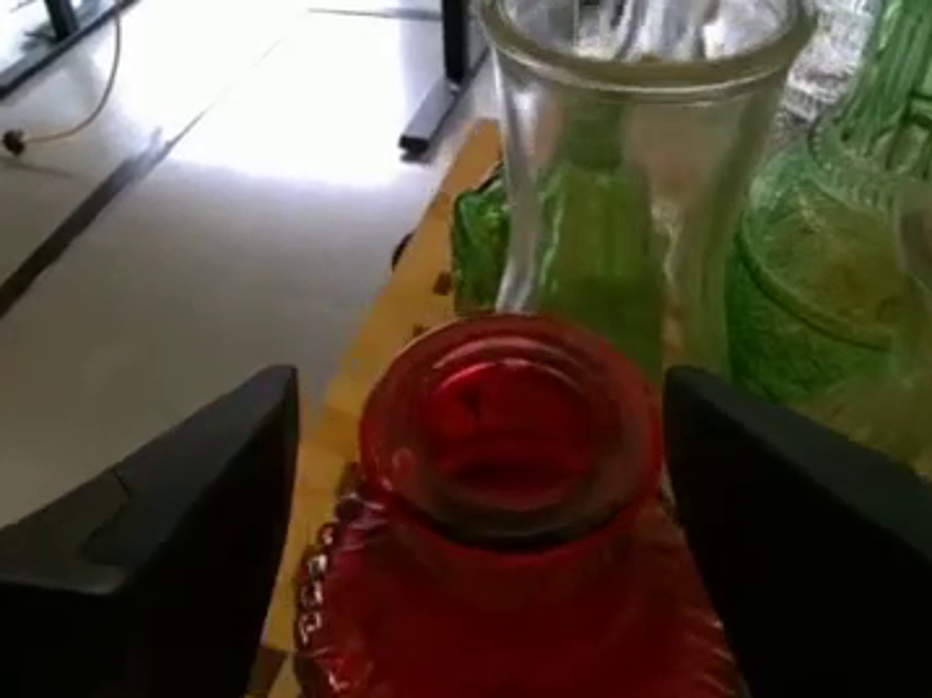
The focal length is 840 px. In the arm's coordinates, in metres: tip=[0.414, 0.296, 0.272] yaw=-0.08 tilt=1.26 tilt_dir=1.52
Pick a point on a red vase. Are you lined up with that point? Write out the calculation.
Red vase: at (510, 478)
Spot straight below the gripper: (477, 399)
Gap right in the image ≈ 0.003 m
Gap up in the image ≈ -0.019 m
Image right, in the arm's axes = (cos(yaw), sin(yaw)) = (cos(-0.08), sin(-0.08)) = (0.997, -0.080)
Image up, in the arm's axes = (-sin(yaw), cos(yaw)) = (0.080, 0.997)
Move = gap right × image right + gap up × image up = 0.003 × (0.997, -0.080) + (-0.019) × (0.080, 0.997) = (0.001, -0.019) m
Goal = tip + move = (0.414, 0.296) + (0.001, -0.019) = (0.415, 0.277) m
Distance to move = √(0.001² + (-0.019)²) = 0.019 m
Lined up (within 0.02 m)? 0.019 < 0.02, so yes
